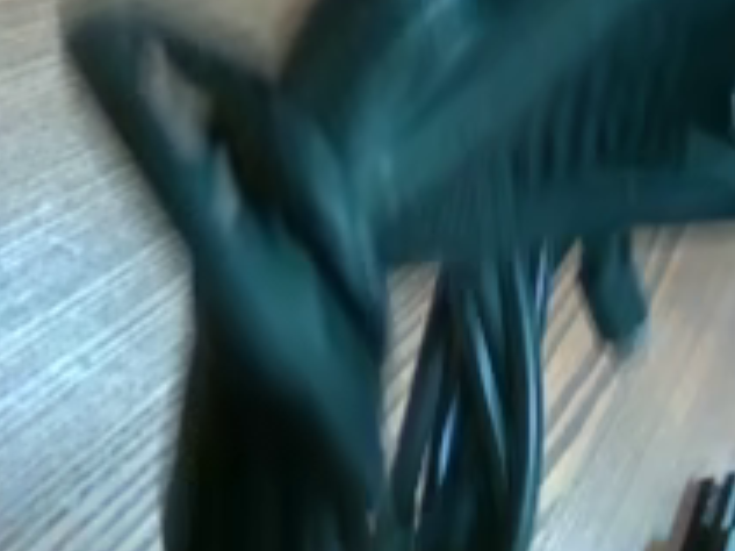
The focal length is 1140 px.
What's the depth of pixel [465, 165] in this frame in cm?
10.3 centimeters
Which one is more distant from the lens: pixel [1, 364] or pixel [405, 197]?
Pixel [1, 364]
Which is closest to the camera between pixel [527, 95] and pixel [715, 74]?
Pixel [527, 95]
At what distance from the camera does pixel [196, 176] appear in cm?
8.1 centimeters
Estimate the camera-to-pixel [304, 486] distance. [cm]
8.7 centimeters
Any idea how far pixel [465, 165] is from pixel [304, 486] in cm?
3.3 centimeters
